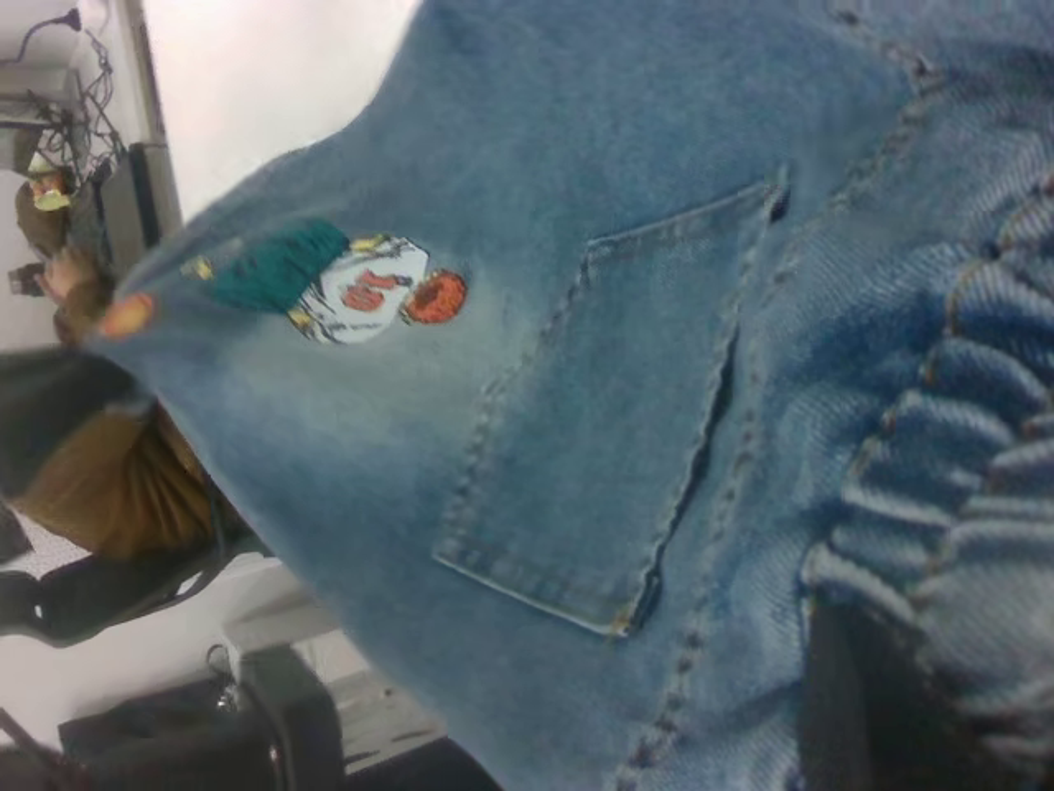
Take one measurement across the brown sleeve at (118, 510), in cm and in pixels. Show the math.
Real size ≈ 29.5 cm
Edges: (88, 548), (169, 446)
Size in pixels = √((169 − 88)² + (548 − 446)²) = 130 px
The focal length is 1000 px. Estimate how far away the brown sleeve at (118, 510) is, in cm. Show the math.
Depth = focal length × real size / size in pixels = 1000 × 29.5 / 130 = 226.9 cm
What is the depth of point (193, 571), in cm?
238.3
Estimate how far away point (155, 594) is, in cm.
239.8
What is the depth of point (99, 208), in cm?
206.4
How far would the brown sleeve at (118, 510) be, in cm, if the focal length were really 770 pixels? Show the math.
Depth = focal length × real size / size in pixels = 770 × 29.5 / 130 = 174.7 cm
